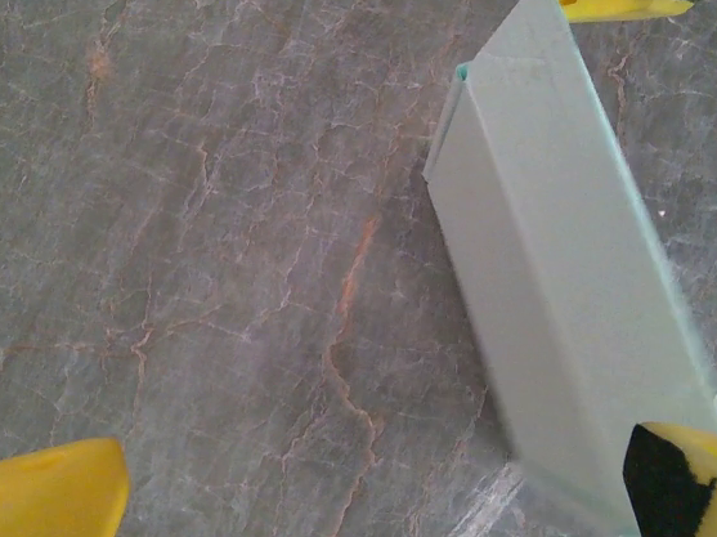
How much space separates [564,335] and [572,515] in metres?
0.148

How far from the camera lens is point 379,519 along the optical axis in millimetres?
244

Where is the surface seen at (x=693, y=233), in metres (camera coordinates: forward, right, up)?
(0.261, 0.176, 0.018)

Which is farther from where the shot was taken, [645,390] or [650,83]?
[650,83]

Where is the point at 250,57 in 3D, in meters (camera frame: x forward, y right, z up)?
(0.270, -0.058, 0.113)

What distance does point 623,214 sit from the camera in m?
0.131

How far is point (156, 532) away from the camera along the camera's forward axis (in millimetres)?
242

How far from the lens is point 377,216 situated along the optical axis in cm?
26.1

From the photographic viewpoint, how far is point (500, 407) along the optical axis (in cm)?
25.0

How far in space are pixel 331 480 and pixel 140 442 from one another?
3.71 inches

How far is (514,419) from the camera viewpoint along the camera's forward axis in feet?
0.768

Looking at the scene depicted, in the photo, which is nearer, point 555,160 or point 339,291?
point 555,160

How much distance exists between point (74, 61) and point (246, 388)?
19.5cm

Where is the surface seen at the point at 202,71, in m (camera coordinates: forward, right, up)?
(0.268, -0.083, 0.105)

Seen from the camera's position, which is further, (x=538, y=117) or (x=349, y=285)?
(x=349, y=285)

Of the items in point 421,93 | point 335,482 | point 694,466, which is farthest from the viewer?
point 421,93

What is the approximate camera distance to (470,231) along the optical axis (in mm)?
210

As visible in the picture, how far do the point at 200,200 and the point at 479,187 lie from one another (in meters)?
0.149

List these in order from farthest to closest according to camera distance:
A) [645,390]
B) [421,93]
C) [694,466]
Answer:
1. [421,93]
2. [645,390]
3. [694,466]

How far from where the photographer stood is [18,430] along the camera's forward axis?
0.809 feet

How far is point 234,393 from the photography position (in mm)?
250

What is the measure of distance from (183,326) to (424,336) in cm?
12.0

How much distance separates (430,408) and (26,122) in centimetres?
25.5
